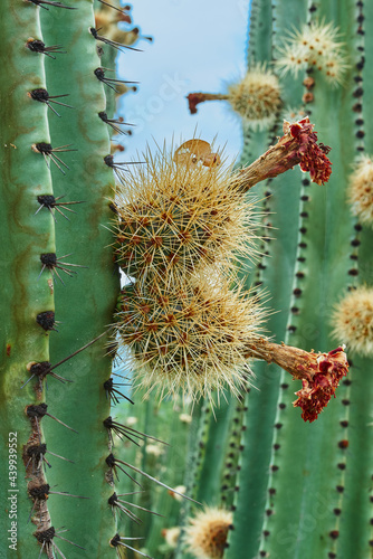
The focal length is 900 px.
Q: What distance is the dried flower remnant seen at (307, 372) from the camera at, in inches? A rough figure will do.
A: approximately 15 inches
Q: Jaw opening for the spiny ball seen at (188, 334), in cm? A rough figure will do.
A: approximately 6 centimeters
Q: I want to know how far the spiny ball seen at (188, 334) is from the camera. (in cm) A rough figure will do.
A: approximately 39 centimeters
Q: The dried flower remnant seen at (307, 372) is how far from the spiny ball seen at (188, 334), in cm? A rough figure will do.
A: approximately 5 centimeters
